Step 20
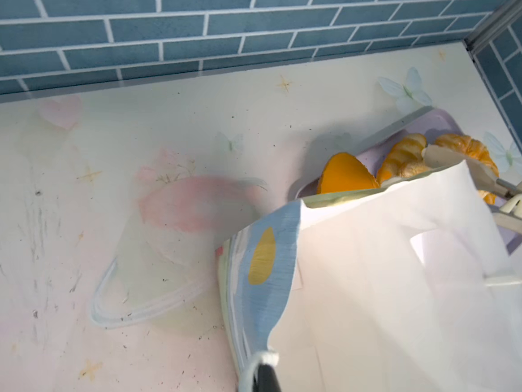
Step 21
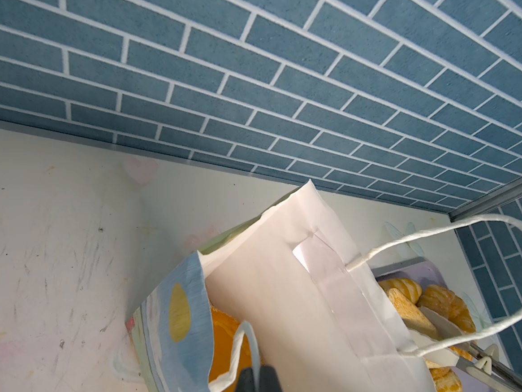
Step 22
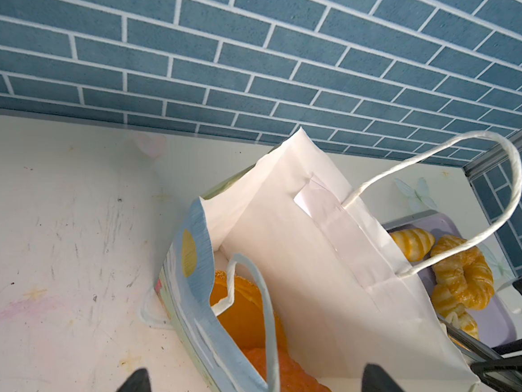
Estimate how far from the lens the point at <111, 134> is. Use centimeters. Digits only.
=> 49.2
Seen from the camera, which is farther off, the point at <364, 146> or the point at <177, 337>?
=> point at <364, 146>
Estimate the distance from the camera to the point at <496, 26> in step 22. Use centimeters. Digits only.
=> 48.1
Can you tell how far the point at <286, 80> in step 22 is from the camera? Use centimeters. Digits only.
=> 50.1
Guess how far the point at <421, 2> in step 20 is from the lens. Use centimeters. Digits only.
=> 54.3
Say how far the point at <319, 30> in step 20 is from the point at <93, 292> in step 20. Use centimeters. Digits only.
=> 49.5
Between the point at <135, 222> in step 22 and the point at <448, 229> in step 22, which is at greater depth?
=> point at <448, 229> in step 22
